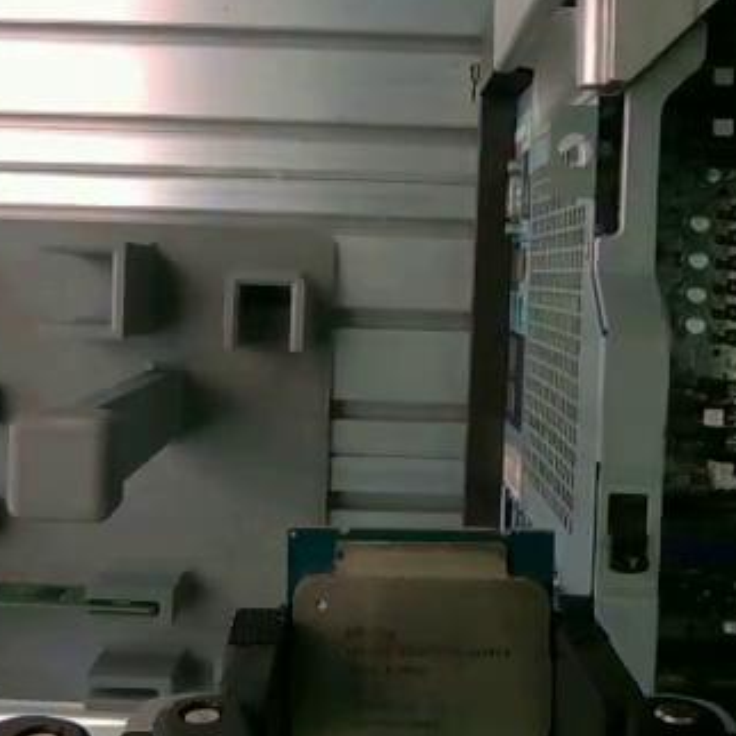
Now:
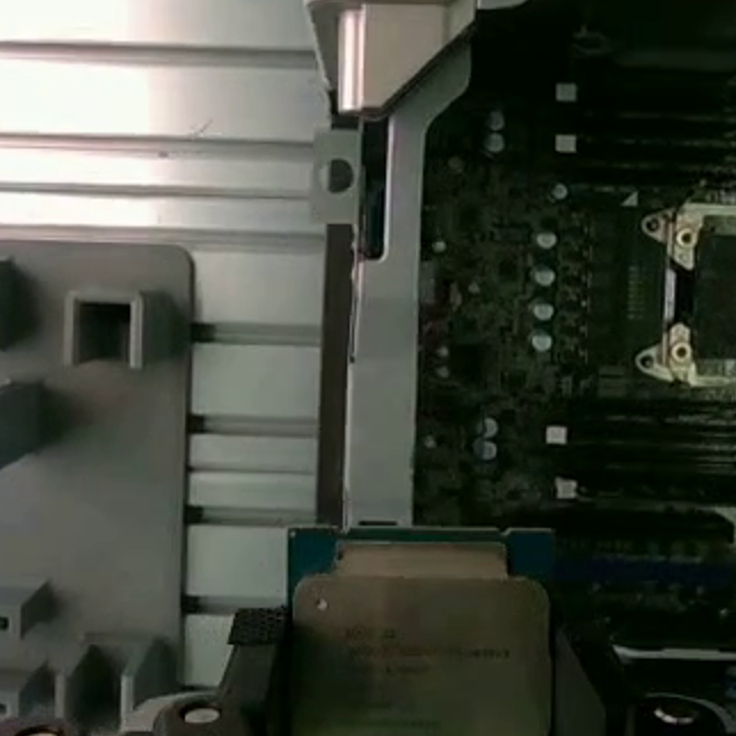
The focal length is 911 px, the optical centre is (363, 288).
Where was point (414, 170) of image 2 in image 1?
[650, 146]
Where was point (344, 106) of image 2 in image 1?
[583, 80]
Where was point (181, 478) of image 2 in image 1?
[325, 464]
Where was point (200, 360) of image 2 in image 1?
[342, 345]
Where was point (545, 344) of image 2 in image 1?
[698, 327]
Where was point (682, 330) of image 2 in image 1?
out of view
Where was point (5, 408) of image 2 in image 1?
[162, 392]
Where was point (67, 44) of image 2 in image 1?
[208, 28]
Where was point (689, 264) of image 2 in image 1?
out of view
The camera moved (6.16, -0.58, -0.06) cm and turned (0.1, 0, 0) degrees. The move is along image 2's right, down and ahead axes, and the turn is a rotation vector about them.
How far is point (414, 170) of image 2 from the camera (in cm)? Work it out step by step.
Match in image 1: (650, 146)
Lens distortion: small
With the camera's turn undone = (650, 146) rotated by (-0.1, 0, 0) degrees = (650, 148)
Disparity in x = 650 − 414 = 236 px
Pixels from centre = 650 − 363 = 287 px
Depth = (focal length × move right − pixels from centre × move ahead) ÷ disparity = (911 × 6.16 − 287 × (-0.06)) ÷ 236 = (5611.76 − (-17.22)) ÷ 236 = 5628.98 ÷ 236 = 23.9 cm
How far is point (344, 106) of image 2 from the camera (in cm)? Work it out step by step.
Match in image 1: (583, 80)
Lens distortion: small
With the camera's turn undone = (583, 80) rotated by (-0.1, 0, 0) degrees = (583, 82)
Disparity in x = 583 − 344 = 239 px
Pixels from centre = 583 − 363 = 220 px
Depth = (focal length × move right − pixels from centre × move ahead) ÷ disparity = (911 × 6.16 − 220 × (-0.06)) ÷ 239 = (5611.76 − (-13.2)) ÷ 239 = 5624.96 ÷ 239 = 23.5 cm
